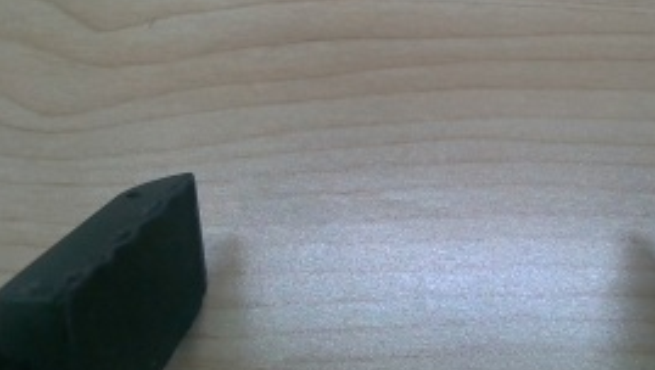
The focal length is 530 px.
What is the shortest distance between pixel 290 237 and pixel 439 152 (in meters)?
0.038

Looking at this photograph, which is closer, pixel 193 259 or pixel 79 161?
pixel 193 259

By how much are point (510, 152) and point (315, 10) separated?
62mm

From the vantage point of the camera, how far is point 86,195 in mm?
122

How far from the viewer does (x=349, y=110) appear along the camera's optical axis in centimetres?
12.4

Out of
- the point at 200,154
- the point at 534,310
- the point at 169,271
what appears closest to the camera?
the point at 169,271

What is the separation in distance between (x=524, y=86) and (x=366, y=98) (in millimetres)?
38

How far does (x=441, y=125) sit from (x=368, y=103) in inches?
0.71

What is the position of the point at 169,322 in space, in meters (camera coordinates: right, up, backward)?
(-0.023, -0.020, -0.081)

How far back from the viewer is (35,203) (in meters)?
0.122

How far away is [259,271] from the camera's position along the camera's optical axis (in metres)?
0.111

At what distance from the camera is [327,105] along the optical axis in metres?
0.126

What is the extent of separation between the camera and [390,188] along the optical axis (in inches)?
4.54

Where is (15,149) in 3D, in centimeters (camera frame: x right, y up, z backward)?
(-6.9, 0.8, -12.8)

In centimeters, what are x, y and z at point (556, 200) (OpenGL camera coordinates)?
(5.0, -0.4, -11.0)

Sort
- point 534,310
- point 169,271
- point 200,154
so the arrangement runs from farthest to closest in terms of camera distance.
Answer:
point 200,154 → point 534,310 → point 169,271

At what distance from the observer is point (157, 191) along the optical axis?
0.083m

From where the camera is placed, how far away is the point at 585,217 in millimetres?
108

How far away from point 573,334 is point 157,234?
7.8 cm

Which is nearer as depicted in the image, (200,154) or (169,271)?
(169,271)

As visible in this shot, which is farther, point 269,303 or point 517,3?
point 517,3

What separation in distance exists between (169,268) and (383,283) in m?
0.044

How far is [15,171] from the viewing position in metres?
0.126
